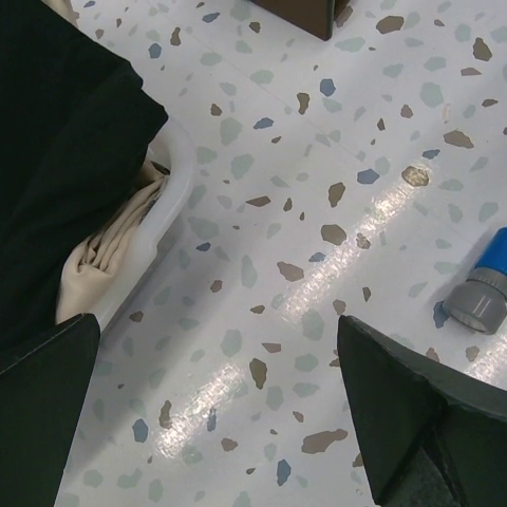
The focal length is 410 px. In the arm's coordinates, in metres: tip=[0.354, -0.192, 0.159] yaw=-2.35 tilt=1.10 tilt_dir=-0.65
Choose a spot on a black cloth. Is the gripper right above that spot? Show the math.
Black cloth: at (26, 129)
Spot straight below the gripper: (275, 342)
Offset right in the image ≈ -0.103 m
Offset up in the image ≈ 0.098 m
Image right, in the arm's axes = (cos(yaw), sin(yaw)) = (cos(-2.35), sin(-2.35)) = (-0.703, -0.711)
Image up, in the arm's axes = (-sin(yaw), cos(yaw)) = (0.711, -0.703)
Move = offset right * image right + offset up * image up = -0.103 * (-0.703, -0.711) + 0.098 * (0.711, -0.703) = (0.142, 0.004) m
Goal = tip + move = (0.354, -0.192) + (0.142, 0.004) = (0.496, -0.188) m
Length of the move = sqrt(0.142^2 + 0.004^2) = 0.142 m
Lined up (within 0.02 m)? 0.142 >= 0.02, so no
